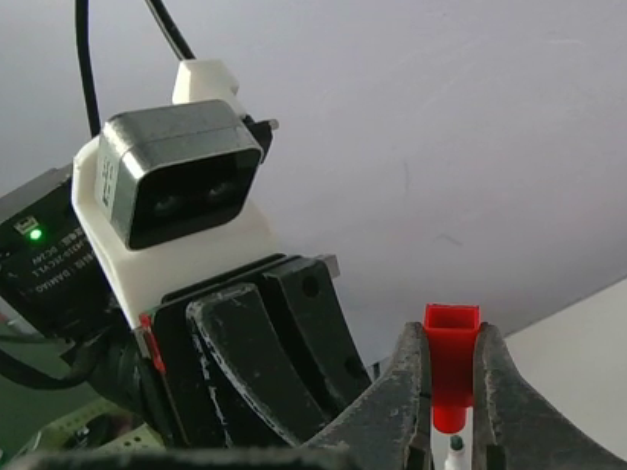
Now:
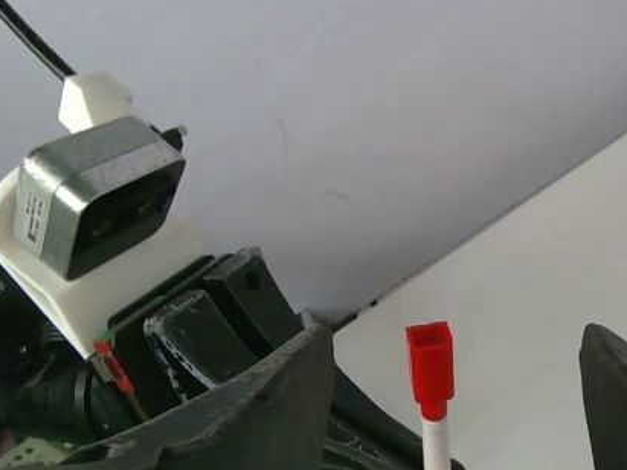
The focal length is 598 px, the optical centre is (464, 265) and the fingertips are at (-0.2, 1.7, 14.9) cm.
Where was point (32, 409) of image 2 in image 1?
[106, 372]
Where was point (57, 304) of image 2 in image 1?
[115, 270]
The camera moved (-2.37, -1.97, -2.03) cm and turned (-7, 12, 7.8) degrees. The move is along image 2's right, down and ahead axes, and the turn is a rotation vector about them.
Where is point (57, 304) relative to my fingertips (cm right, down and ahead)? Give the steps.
Match in image 1: (115, 270)
Lens distortion: small
Corrected for the turn = (115, 270) rotated by (7, -12, -7.8) degrees = (-81, 256)
Parallax in x = -81 - 57 = -138 px
Pixels from centre = -81 - 464 = -545 px
Depth = (focal length * move right - pixels from centre * move ahead) / parallax = (598 * (-2.37) - (-545) * (-2.03)) / (-138) = (-1417.26 - 1106.35) / (-138) = -2523.61 / (-138) = 18.3 cm
Right of the camera = (x - centre x) * depth / focal length = (57 - 464) * 18.3 / 598 = -12.5 cm
Down from the camera = (y - centre y) * depth / focal length = (304 - 265) * 18.3 / 598 = 1.2 cm
From the fingertips = (right, down, depth) - fingertips = (-12.5, 1.2, 18.3) - (-0.2, 1.7, 14.9) = (-12.3, -0.5, 3.4) cm
Would closing now pinch that exact spot? no
